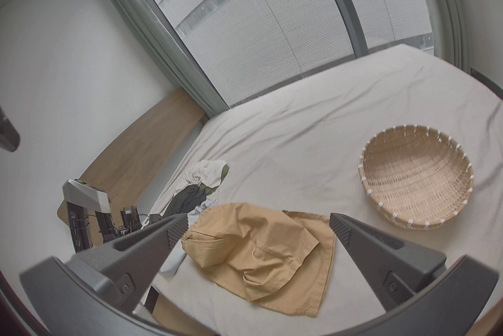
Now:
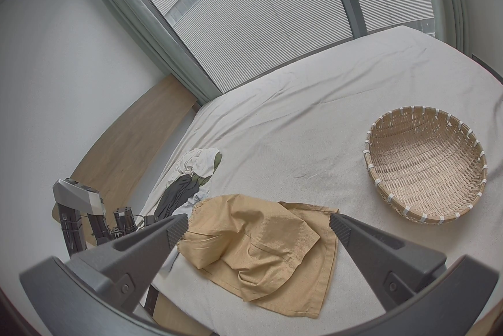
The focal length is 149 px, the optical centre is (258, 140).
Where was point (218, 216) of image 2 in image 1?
[226, 220]
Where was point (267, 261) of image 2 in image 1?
[270, 263]
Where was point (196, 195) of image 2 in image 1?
[203, 204]
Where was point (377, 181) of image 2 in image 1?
[369, 191]
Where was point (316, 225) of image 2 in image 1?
[316, 231]
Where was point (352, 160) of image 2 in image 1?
[350, 173]
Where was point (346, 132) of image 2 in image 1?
[345, 149]
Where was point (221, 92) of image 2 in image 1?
[228, 107]
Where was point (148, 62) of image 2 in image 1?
[159, 74]
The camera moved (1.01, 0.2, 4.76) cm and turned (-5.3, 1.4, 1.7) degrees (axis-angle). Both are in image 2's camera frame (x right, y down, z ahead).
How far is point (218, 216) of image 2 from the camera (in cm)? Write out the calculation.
Match in image 1: (226, 220)
Lens distortion: too large to triangulate
Estimated depth ≈ 37.3 cm
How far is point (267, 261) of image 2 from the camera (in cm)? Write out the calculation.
Match in image 1: (270, 263)
Lens distortion: too large to triangulate
Estimated depth ≈ 26.1 cm
